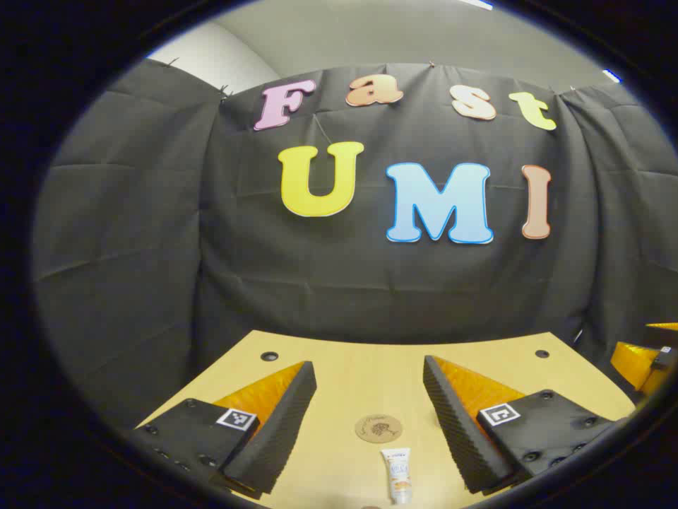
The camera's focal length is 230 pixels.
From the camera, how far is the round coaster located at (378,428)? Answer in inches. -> 13.5 inches
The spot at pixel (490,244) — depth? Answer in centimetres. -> 75.8 centimetres
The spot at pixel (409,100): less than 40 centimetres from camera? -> No
